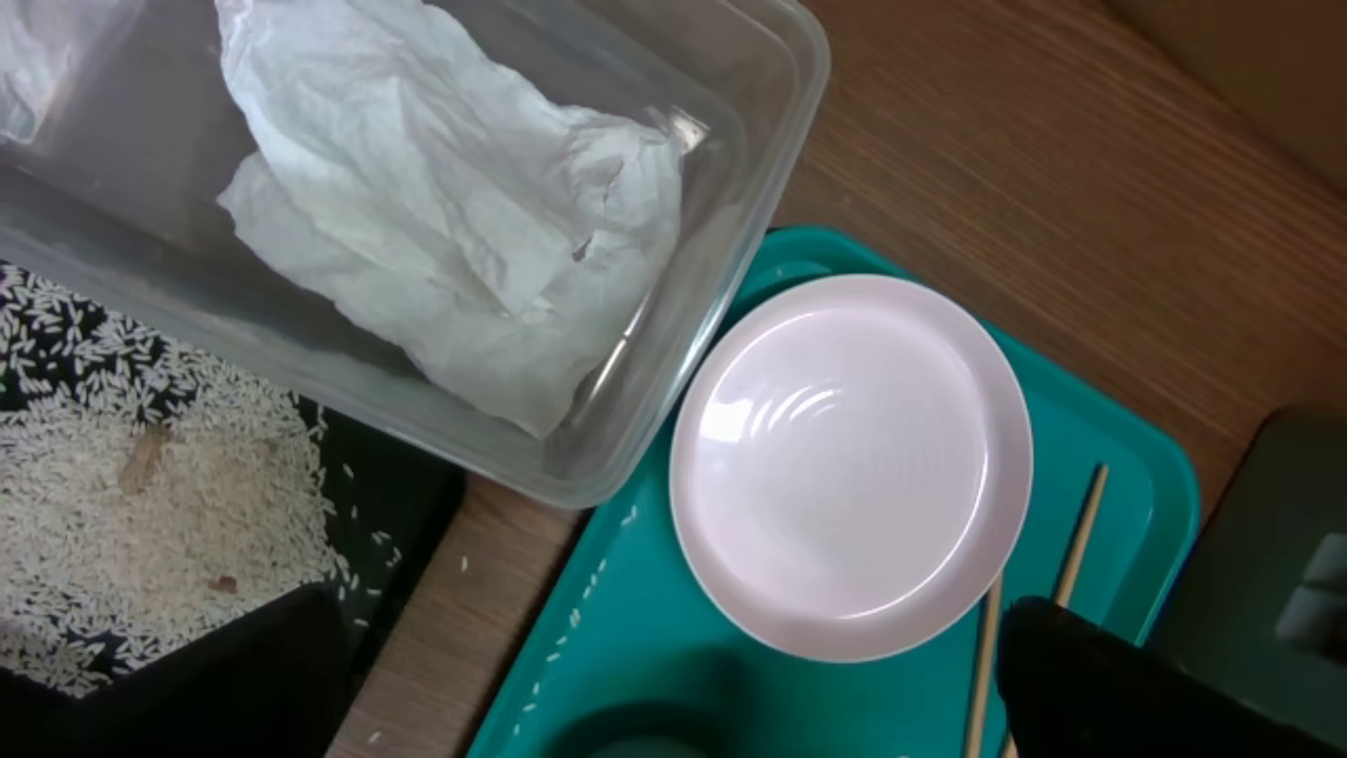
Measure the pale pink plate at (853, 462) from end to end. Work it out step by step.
Physical size ≈ 19.2 cm
Opposite edges: (851, 276), (851, 660)
Apparent size = 660 − 276 = 384 px
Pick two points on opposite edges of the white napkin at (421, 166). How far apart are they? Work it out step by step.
Physical size ≈ 12.1 cm
Opposite edges: (343, 313), (483, 54)
Apparent size = √((483 − 343)² + (313 − 54)²) = 294 px
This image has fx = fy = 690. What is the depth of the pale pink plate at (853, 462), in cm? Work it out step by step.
Depth = focal length × physical size / apparent size = 690 × 19.2 / 384 = 34.5 cm
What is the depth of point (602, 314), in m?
0.303
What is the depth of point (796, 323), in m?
0.330
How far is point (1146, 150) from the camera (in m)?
0.379
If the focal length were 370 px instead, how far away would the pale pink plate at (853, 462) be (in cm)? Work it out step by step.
Depth = focal length × physical size / apparent size = 370 × 19.2 / 384 = 18.5 cm
